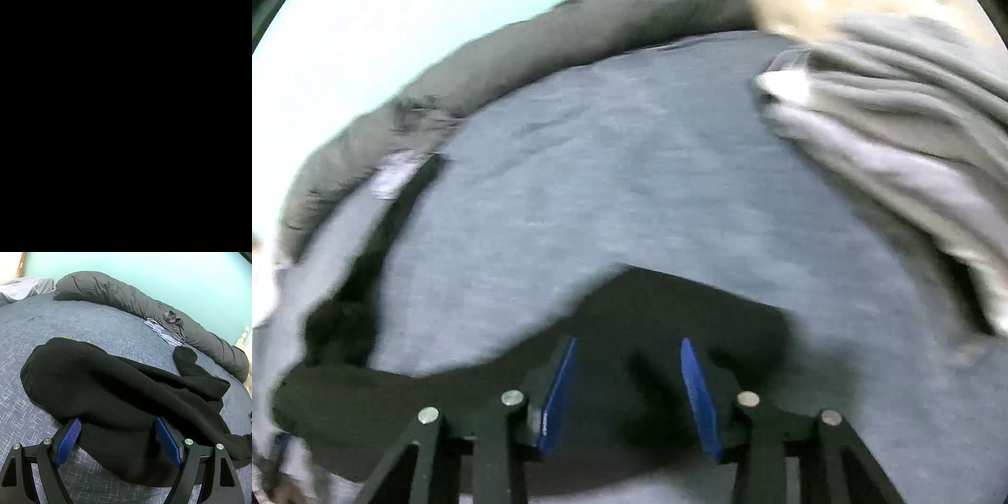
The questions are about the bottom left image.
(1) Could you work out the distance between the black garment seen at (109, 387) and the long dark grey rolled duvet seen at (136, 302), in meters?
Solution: 0.701 meters
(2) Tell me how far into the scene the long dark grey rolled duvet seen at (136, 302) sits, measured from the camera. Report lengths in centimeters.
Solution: 62.3 centimeters
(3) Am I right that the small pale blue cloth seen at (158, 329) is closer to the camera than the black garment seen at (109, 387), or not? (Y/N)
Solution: N
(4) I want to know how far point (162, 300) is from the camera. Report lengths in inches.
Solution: 33.6 inches
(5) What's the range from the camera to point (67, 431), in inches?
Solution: 3.0 inches
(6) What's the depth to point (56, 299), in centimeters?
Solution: 51.9 centimeters
